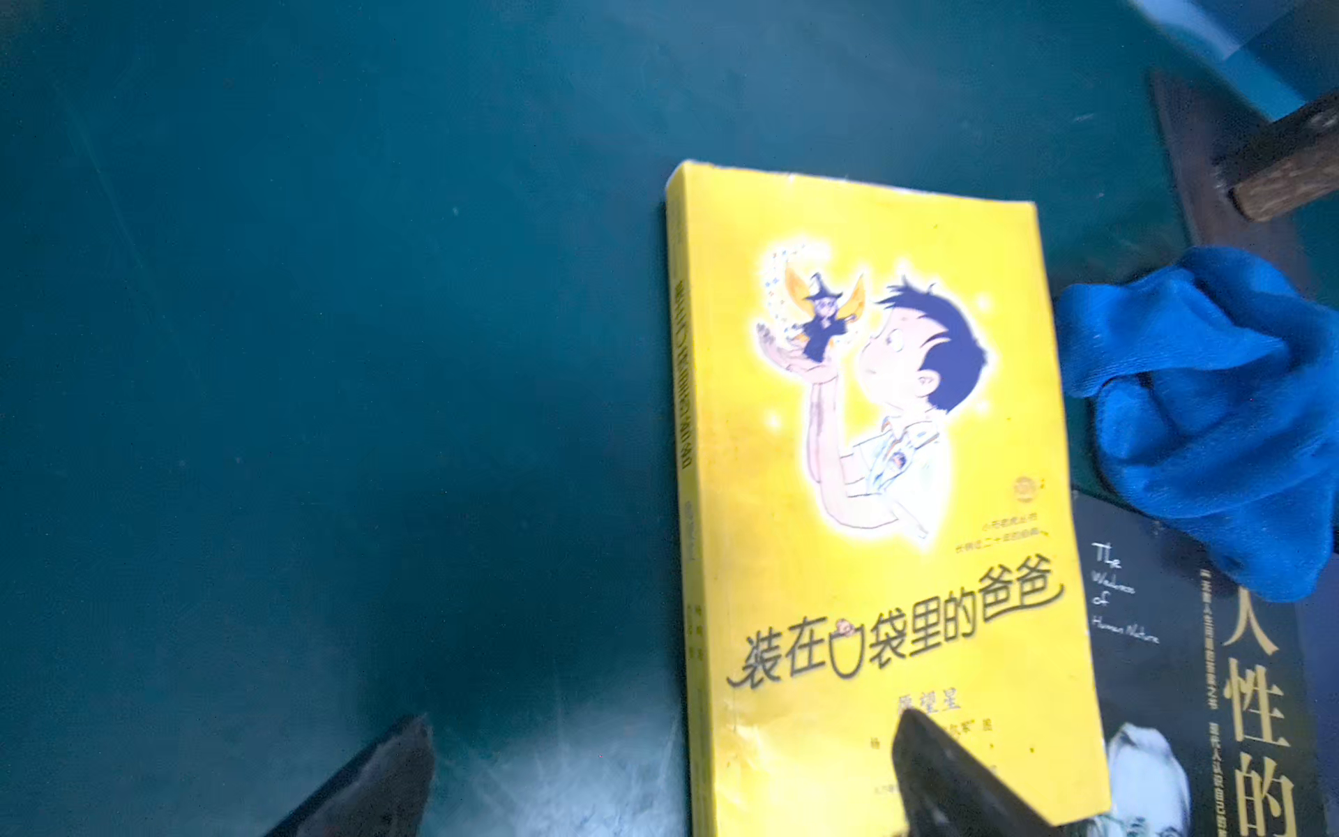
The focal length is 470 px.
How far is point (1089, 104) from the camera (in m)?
0.255
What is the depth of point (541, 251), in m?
0.146
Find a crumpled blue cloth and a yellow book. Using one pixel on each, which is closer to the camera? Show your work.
Crumpled blue cloth: pixel (1202, 414), depth: about 19.3 cm
Yellow book: pixel (869, 471), depth: about 14.8 cm
Depths: 14.8 < 19.3
Closer: yellow book
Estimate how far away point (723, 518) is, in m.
0.132
